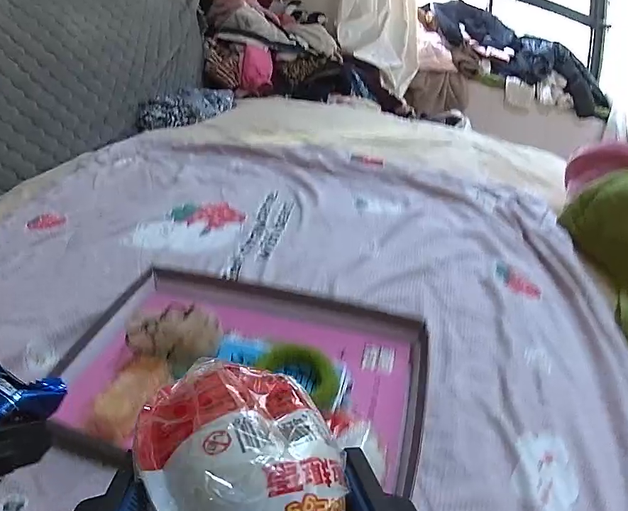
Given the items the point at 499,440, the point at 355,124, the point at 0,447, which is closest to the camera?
the point at 0,447

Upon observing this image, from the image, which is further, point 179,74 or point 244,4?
point 244,4

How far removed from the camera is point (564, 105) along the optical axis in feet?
7.666

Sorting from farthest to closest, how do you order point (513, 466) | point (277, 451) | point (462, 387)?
point (462, 387)
point (513, 466)
point (277, 451)

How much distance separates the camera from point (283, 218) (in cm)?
64.6

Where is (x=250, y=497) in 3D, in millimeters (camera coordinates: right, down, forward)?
(-11, 46, 73)

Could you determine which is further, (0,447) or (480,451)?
(480,451)

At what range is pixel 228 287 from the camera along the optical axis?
1.494 ft

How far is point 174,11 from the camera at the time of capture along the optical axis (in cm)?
147.5

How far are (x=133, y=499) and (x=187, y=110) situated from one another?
53.54 inches

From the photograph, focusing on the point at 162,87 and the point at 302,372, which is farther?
the point at 162,87

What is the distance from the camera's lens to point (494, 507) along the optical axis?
265mm

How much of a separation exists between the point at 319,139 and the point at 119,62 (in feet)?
2.191

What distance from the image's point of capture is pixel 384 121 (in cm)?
146.7

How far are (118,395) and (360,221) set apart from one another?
1.478ft

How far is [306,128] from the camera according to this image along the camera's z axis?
126.3 centimetres

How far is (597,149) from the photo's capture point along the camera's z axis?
0.691m

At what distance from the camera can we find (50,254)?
20.68 inches

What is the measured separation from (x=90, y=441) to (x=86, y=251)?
33.8 centimetres

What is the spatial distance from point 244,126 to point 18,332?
97.7cm

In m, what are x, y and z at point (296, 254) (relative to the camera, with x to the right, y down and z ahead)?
(-0.023, -0.002, 0.562)

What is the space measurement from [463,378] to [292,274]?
234 mm

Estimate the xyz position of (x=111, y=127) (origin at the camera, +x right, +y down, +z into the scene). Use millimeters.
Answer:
(-575, -404, 1159)
